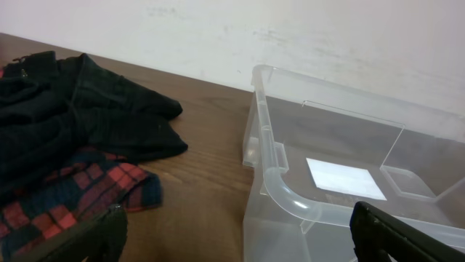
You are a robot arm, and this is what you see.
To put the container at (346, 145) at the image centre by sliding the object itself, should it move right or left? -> left
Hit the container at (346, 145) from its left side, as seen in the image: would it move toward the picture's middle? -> no
